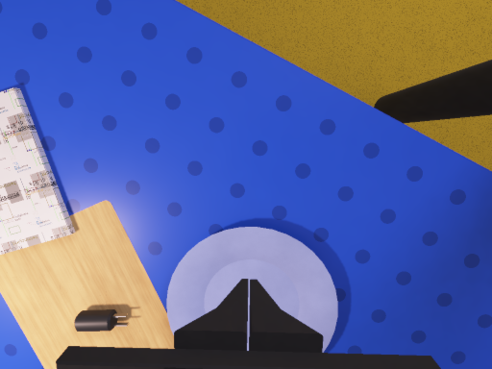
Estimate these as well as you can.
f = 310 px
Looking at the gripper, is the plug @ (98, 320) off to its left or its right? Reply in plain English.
To bring the tool in line with the plug @ (98, 320), nudge it left.
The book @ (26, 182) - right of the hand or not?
no
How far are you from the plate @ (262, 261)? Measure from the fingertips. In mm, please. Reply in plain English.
The plate @ (262, 261) sits 274 millimetres from the gripper's fingertips.
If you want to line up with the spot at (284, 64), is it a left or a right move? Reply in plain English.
To line up with the spot at (284, 64), the gripper must shift right.
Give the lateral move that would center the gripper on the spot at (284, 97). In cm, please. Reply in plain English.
The lateral move that lines the hand up with the spot at (284, 97) is 4.0 centimetres right.
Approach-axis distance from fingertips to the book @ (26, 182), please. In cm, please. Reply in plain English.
The book @ (26, 182) lies ahead of the gripper tips, along the gripper axis, by 26.1 centimetres.
